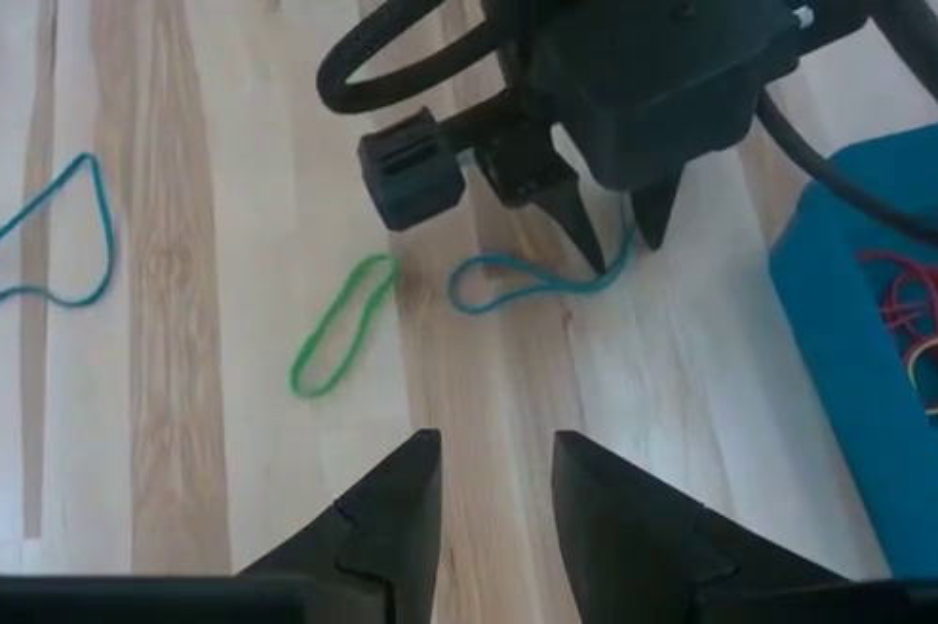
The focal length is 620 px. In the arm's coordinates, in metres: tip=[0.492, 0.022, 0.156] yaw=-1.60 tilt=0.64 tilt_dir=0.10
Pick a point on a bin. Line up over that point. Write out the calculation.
Bin: pixel (895, 381)
Where the gripper would land: (498, 495)
Offset right in the image ≈ 0.136 m
Offset up in the image ≈ 0.035 m
Image right, in the arm's axes = (cos(yaw), sin(yaw)) = (cos(-1.60), sin(-1.60)) = (-0.029, -1.000)
Image up, in the arm's axes = (-sin(yaw), cos(yaw)) = (1.000, -0.029)
Move = offset right × image right + offset up × image up = 0.136 × (-0.029, -1.000) + 0.035 × (1.000, -0.029) = (0.031, -0.137) m
New position = tip + move = (0.492, 0.022) + (0.031, -0.137) = (0.523, -0.115) m
Length of the move = √(0.031² + (-0.137)²) = 0.140 m
Lined up to begin with (within 0.02 m)? 0.140 ≥ 0.02, so no
